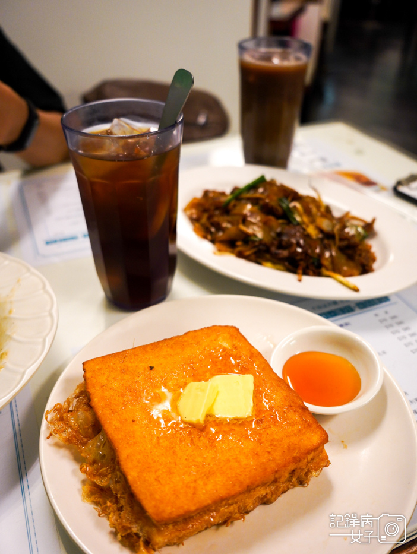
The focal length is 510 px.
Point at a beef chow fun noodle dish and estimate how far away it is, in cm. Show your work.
Location: (284, 230)
Edge pixels: (188, 205), (375, 255)
Apparent span = sqrt((375 - 188)**2 + (255 - 205)**2) = 194 px
Real span ~ 16.1 cm
Depth = focal length * real span / apparent span = 510 * 16.1 / 194 = 42.3 cm
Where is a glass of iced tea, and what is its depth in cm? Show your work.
Location: (128, 195)
Edge pixels: (115, 98), (142, 307)
Apparent span = sqrt((142 - 115)**2 + (307 - 98)**2) = 211 px
Real span ~ 13.8 cm
Depth = focal length * real span / apparent span = 510 * 13.8 / 211 = 33.4 cm
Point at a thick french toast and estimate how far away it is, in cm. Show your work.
Location: (208, 452)
Edge pixels: (85, 379), (306, 483)
Apparent span = sqrt((306 - 85)**2 + (483 - 379)**2) = 244 px
Real span ~ 12.7 cm
Depth = focal length * real span / apparent span = 510 * 12.7 / 244 = 26.5 cm
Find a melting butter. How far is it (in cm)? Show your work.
Location: (217, 398)
Edge pixels: (178, 407), (253, 390)
Apparent span = sqrt((253 - 178)**2 + (407 - 390)**2) = 77 px
Real span ~ 4.1 cm
Depth = focal length * real span / apparent span = 510 * 4.1 / 77 = 27.2 cm
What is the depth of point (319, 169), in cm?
60.2
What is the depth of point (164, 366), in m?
0.297
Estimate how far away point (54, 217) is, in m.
0.495
